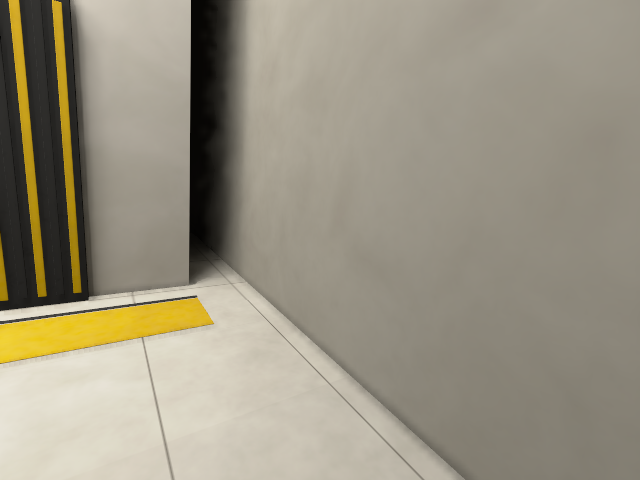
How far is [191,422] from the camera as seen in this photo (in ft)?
3.06

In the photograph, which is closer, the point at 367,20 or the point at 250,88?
the point at 367,20

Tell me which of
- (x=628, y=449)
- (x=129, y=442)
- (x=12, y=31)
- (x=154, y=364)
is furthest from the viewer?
(x=12, y=31)

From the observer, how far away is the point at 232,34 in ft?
6.99

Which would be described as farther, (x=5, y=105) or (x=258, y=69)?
(x=258, y=69)

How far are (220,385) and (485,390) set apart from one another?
83.4cm

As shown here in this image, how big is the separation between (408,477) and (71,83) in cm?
196.8

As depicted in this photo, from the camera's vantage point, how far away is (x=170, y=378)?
1111mm

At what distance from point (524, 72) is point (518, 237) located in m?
0.36

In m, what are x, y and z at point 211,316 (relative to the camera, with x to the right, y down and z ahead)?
(-0.546, 0.385, 1.585)

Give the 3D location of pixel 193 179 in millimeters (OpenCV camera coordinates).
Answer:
(-1293, -619, 3221)

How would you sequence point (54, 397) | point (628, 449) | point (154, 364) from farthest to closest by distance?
point (154, 364) > point (54, 397) > point (628, 449)

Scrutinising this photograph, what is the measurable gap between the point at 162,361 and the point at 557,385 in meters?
1.23

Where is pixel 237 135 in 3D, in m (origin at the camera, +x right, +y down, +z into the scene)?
(-0.558, -0.706, 2.129)

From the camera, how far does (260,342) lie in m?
1.39

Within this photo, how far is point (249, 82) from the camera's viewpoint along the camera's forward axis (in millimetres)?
1923

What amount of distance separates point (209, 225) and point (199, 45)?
1.62 metres

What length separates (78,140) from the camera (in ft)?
4.82

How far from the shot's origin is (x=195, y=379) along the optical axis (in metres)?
1.12

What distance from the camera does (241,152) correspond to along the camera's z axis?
6.825 feet

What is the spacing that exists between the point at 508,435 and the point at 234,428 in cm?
72.5

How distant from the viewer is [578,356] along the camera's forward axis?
2.039 feet

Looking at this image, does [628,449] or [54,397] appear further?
[54,397]
